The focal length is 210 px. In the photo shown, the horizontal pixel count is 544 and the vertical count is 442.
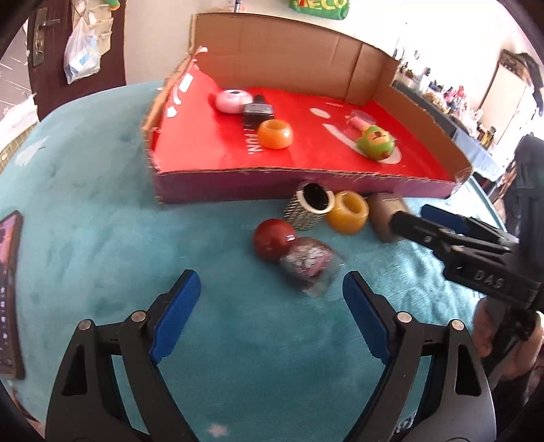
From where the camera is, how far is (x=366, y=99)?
35.3 centimetres

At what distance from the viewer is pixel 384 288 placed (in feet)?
0.44

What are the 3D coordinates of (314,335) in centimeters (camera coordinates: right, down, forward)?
(2.6, 6.9, 10.7)

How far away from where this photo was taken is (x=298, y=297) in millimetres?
121

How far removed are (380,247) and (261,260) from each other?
0.10 meters

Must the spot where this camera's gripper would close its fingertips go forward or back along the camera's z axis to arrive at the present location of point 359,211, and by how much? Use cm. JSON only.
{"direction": "forward", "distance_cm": 2.6}

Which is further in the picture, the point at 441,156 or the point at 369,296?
the point at 441,156

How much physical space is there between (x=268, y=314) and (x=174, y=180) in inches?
3.84

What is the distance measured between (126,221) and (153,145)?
64mm

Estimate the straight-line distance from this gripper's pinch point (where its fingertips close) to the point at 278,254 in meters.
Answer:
0.02

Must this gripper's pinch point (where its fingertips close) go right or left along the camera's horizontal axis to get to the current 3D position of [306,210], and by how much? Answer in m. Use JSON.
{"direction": "right", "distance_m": 0.023}

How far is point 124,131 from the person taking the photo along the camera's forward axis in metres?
0.19

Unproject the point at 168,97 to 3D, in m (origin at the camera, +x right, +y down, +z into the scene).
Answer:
(-0.081, -0.096, 0.134)

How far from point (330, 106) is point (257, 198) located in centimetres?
27.4

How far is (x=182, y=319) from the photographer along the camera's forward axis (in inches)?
3.32

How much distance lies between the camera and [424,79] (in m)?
0.94

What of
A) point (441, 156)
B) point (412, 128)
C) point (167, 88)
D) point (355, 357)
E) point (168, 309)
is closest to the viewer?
point (168, 309)

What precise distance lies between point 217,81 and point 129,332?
1.160 feet

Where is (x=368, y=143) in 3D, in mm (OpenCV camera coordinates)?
(117, -88, 221)

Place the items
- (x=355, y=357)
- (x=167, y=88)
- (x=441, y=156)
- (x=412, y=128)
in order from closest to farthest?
(x=355, y=357)
(x=167, y=88)
(x=441, y=156)
(x=412, y=128)

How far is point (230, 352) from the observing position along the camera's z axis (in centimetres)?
9.4

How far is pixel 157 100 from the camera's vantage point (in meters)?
0.12

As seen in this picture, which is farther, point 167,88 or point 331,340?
point 167,88

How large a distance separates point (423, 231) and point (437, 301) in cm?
7.7

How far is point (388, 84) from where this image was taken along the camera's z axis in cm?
30.1

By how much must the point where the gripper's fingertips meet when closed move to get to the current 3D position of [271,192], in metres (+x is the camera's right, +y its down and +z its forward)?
(0.001, -0.053, 0.023)

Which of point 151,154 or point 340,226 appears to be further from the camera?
point 340,226
